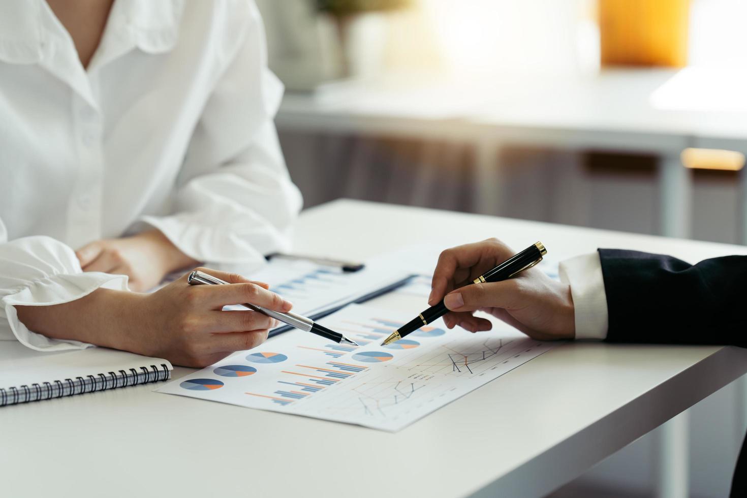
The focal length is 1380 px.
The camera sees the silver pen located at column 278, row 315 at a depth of 1022 millimeters.
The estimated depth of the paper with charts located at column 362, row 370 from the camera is 1013 millimeters.
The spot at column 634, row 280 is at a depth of 1089 millimeters.
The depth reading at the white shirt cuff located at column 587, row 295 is 1076 millimeters.
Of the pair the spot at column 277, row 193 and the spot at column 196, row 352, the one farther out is the spot at column 277, row 193.
